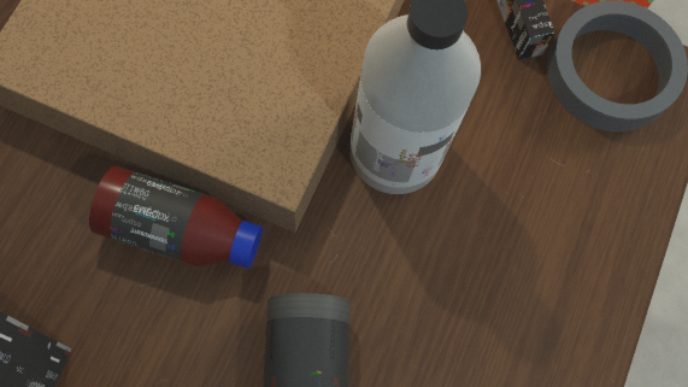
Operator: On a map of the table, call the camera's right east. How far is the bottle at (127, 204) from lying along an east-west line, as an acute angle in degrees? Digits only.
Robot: 17
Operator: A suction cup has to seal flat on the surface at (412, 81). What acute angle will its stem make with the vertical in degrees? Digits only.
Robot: 61
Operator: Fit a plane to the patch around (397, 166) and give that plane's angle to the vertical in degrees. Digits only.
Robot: 0
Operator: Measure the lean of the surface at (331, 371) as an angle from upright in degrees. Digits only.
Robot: 55
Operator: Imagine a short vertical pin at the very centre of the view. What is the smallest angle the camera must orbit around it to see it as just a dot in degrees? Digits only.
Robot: 19
